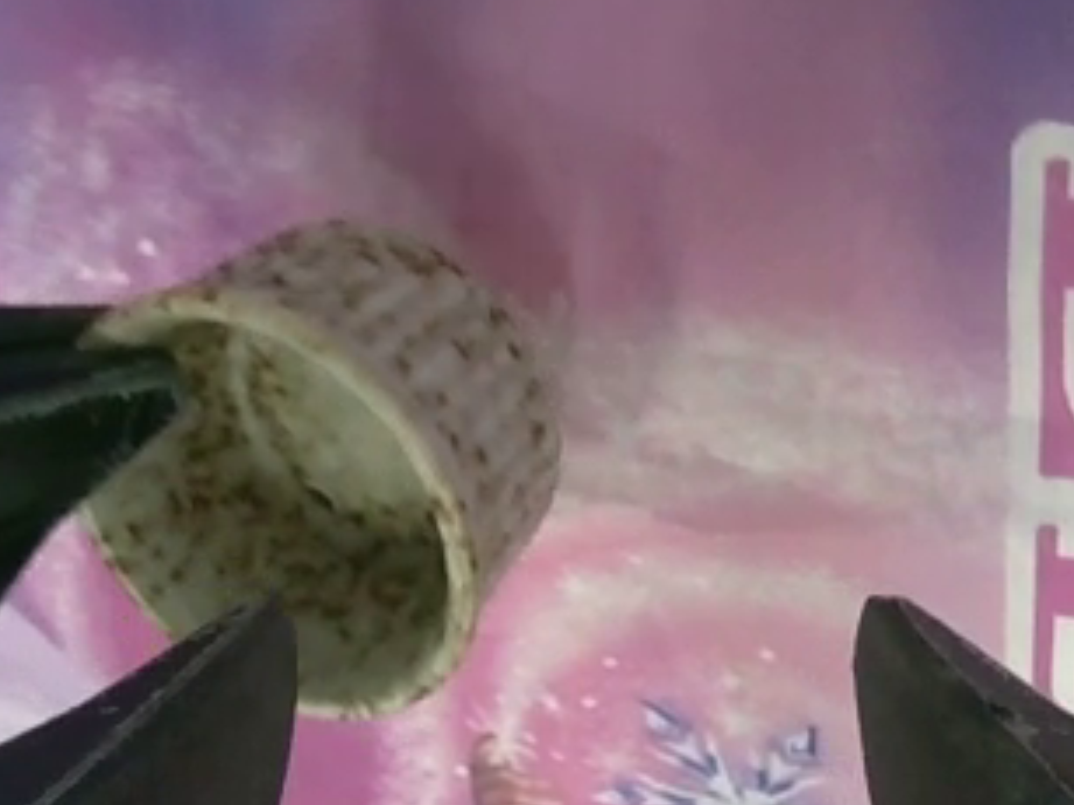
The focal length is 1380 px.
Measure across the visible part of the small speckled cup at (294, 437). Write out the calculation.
Actual size: about 6.7 cm
Opposite edges: (98, 322), (509, 562)
Size in pixels = sqrt((509 - 98)^2 + (562 - 322)^2) = 476 px
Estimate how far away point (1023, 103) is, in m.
0.181
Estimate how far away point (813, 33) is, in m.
0.188
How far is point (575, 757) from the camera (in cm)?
29.9
